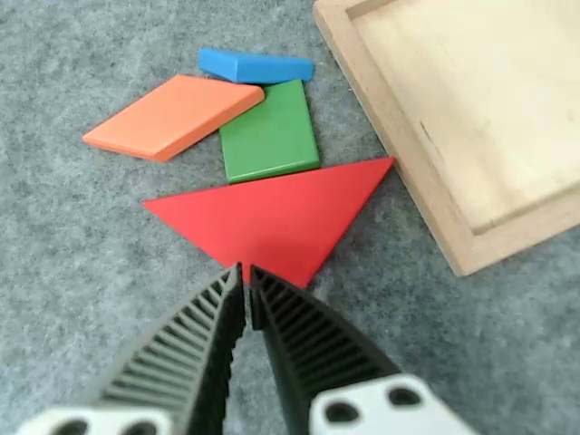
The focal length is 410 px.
What depth would a depth sensor at the camera report for the red triangle located at column 273, row 213? Give it in cm. Round it. Use a full sentence. The red triangle located at column 273, row 213 has a depth from the camera of 15 cm.
How far from the camera would you say the green square located at column 269, row 131 is? Give it in cm. Round it. Use a full sentence. The camera sees the green square located at column 269, row 131 at a depth of 16 cm.
Point column 261, row 263 is how far from the camera? Give it in cm. Round it. Use a full sentence. The depth of point column 261, row 263 is 15 cm.
Compute the depth of point column 296, row 83 in camera coordinates. Give it in cm. Round it. Use a full sentence. Point column 296, row 83 lies at roughly 17 cm from the camera.
What's the range from the camera to point column 410, row 238? Give it in cm. Round it. Use a full sentence. Looking through the camera, point column 410, row 238 is about 15 cm away.
Checking: how far is point column 167, row 146 from my camera right now? Give it in cm. Round it. Use a full sentence. From the look of it, point column 167, row 146 is 16 cm from the camera.
Depth estimate for point column 275, row 67, please. Give it in cm. Round it. Use a full sentence. Point column 275, row 67 is at a depth of 16 cm.
